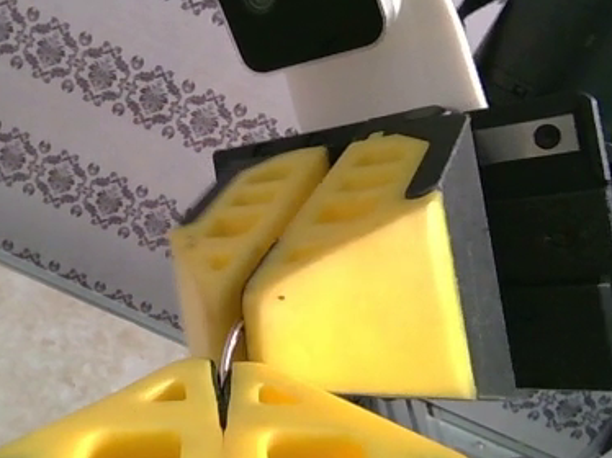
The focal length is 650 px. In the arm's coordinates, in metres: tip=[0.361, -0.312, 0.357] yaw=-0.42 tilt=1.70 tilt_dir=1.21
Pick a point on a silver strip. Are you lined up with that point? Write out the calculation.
Silver strip: pixel (513, 141)
Going straight down, the gripper lands: below the picture
Offset right in the picture ≈ 0.057 m
Offset up in the picture ≈ 0.073 m
Picture right, in the arm's axes = (cos(yaw), sin(yaw)) = (cos(-0.42), sin(-0.42)) = (0.913, -0.408)
Picture up, in the arm's axes = (-sin(yaw), cos(yaw)) = (0.408, 0.913)
Move = offset right · picture right + offset up · picture up = 0.057 · (0.913, -0.408) + 0.073 · (0.408, 0.913) = (0.082, 0.043) m
New position = tip + move = (0.361, -0.312) + (0.082, 0.043) = (0.443, -0.269) m
Length of the move = √(0.082² + 0.043²) = 0.093 m
Lined up (within 0.02 m)? 0.093 ≥ 0.02, so no
